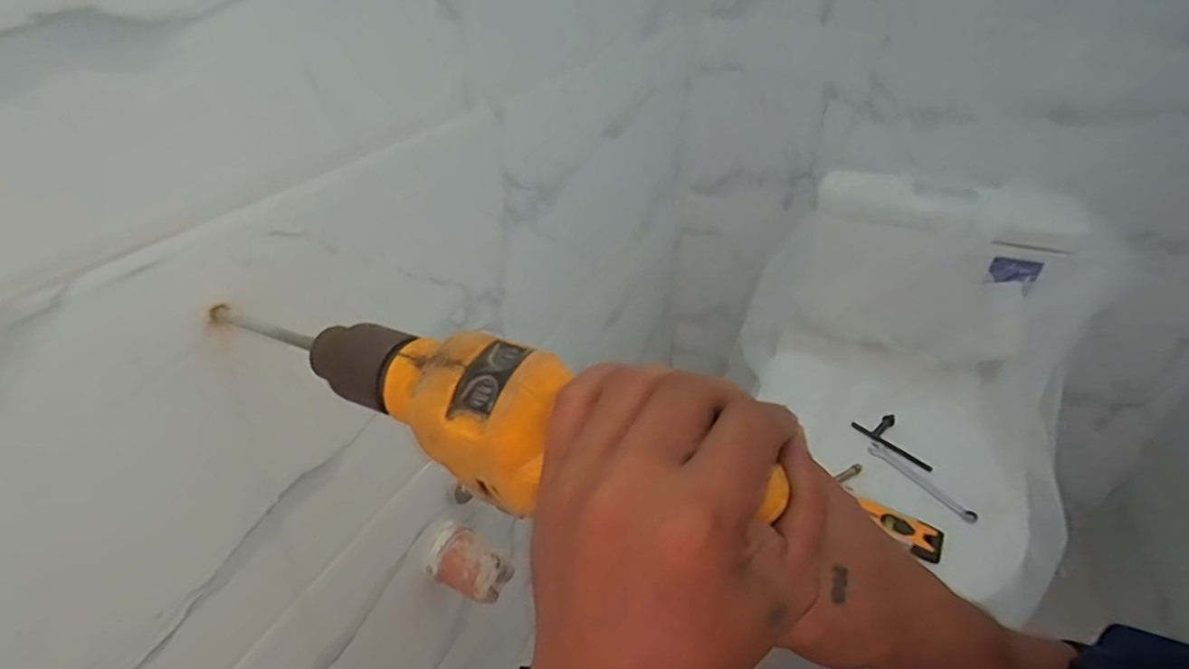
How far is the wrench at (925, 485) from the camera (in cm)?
72.2
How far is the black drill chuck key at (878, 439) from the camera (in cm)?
77.2
